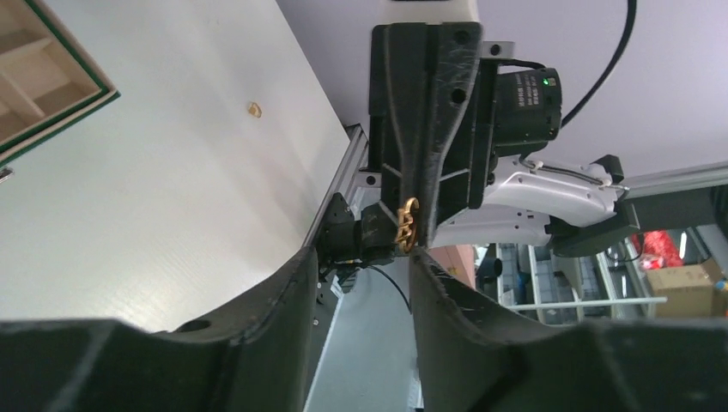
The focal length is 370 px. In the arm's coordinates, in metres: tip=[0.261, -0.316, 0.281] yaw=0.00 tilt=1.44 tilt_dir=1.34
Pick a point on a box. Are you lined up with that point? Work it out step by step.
Box: pixel (57, 87)
Where the gripper would land if lowered straight down: (41, 306)
Gap right in the image: about -0.055 m (as if seen from straight overhead; perspective puts the point's pixel right of the landing spot)
Gap up in the image: about 0.142 m
Image right, in the arm's axes = (cos(yaw), sin(yaw)) = (cos(0.00), sin(0.00)) = (1.000, 0.000)
Image up, in the arm's axes = (-sin(yaw), cos(yaw)) = (0.000, 1.000)
Move = gap right * image right + gap up * image up = -0.055 * (1.000, 0.000) + 0.142 * (0.000, 1.000) = (-0.055, 0.142) m
Goal = tip + move = (0.261, -0.316) + (-0.055, 0.142) = (0.206, -0.174) m
Length of the move = sqrt((-0.055)^2 + 0.142^2) = 0.152 m
Lined up (within 0.02 m)? 0.152 >= 0.02, so no
